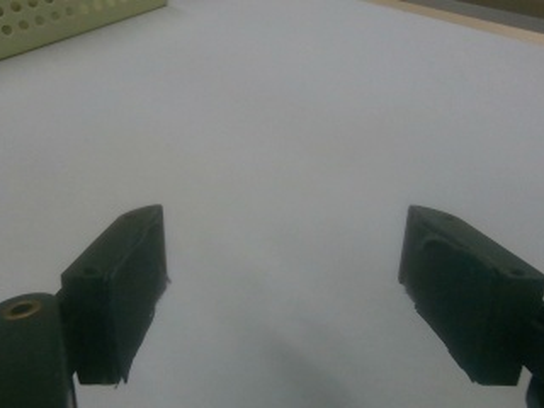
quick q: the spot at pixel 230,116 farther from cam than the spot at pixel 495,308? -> Yes
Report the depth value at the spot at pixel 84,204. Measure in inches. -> 7.8 inches
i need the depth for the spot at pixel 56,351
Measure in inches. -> 2.0 inches
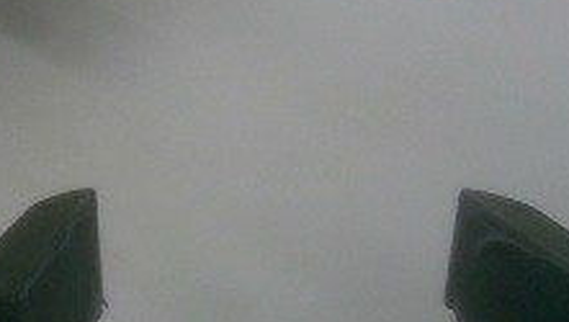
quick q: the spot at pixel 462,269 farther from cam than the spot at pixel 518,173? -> No
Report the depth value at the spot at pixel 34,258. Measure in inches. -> 2.9 inches
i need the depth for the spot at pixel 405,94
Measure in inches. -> 9.9 inches
